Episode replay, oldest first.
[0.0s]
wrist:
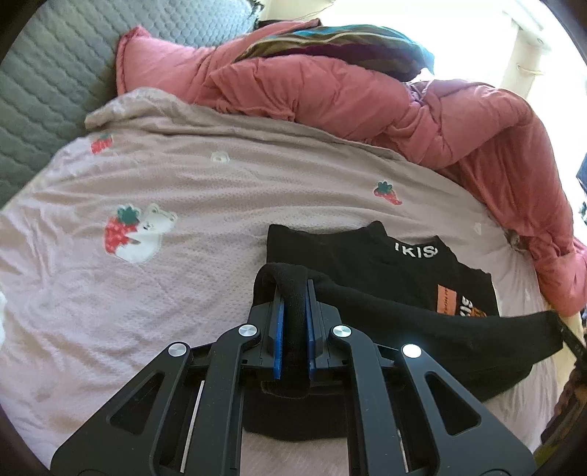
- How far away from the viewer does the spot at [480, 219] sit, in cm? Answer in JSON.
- {"answer_cm": 44.2}
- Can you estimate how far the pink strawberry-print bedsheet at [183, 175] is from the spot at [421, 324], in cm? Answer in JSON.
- {"answer_cm": 33.7}
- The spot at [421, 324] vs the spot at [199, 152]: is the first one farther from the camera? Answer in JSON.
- {"answer": false}
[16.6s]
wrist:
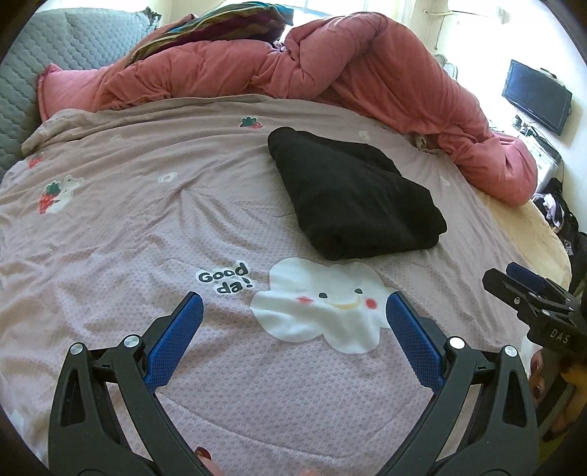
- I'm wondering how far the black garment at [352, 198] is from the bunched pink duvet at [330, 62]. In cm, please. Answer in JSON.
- {"answer_cm": 47.3}
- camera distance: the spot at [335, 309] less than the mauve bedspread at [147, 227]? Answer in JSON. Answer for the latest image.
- {"answer": true}
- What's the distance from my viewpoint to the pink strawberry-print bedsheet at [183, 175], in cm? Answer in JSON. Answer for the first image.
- {"answer_cm": 29.9}
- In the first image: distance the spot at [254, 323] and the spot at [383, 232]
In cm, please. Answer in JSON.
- {"answer_cm": 27.2}
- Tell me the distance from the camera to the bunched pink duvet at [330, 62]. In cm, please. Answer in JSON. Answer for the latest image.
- {"answer_cm": 45.8}
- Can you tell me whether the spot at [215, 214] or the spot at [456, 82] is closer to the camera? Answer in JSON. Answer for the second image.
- {"answer": "spot at [215, 214]"}
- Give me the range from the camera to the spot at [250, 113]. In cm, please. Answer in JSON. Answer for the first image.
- {"answer_cm": 40.6}
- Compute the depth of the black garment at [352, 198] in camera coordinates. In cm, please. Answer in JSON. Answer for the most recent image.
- {"answer_cm": 22.3}
